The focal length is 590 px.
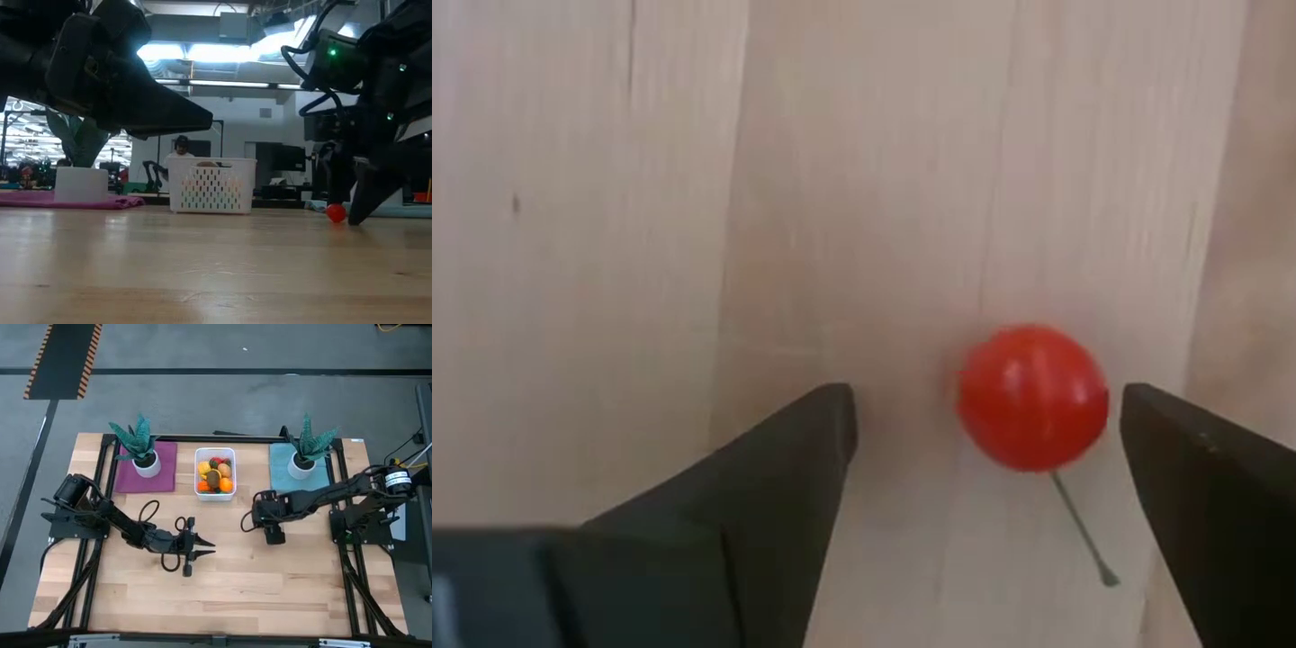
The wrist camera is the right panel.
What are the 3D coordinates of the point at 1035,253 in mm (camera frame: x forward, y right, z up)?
(106, 32, 13)

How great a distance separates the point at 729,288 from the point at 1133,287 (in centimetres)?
7.5

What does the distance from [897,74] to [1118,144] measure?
0.143 ft

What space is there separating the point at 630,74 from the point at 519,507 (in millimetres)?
71

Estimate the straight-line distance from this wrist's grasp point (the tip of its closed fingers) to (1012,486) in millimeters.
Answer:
15

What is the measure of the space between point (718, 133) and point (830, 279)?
0.098ft

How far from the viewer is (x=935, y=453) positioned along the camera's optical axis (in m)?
0.106

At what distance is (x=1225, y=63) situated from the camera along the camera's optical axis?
108 mm

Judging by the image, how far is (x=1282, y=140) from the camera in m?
0.110

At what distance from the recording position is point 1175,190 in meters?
0.108

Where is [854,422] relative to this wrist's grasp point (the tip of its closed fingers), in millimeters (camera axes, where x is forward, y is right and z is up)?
(-4, -22, 1)

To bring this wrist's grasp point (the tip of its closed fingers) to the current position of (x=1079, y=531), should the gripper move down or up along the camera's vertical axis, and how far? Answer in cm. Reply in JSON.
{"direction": "down", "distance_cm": 2.3}

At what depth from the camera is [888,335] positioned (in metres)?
0.104

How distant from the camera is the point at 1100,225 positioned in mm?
107

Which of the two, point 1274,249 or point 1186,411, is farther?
point 1274,249

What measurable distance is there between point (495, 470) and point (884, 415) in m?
0.063

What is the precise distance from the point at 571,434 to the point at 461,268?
3.0 centimetres

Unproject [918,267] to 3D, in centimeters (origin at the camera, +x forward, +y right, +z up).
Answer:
(10.3, 1.0, 1.0)

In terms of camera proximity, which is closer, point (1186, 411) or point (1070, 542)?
point (1186, 411)

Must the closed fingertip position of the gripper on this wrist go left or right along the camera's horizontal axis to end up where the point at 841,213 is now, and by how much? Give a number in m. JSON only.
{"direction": "left", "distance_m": 0.024}

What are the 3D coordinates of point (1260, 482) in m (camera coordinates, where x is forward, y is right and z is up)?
(0.064, 0.047, -0.019)

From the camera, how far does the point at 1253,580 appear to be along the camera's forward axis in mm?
61

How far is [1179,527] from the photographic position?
7.6 centimetres

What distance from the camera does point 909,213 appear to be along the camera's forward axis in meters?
0.103

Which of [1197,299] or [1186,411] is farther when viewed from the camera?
[1197,299]
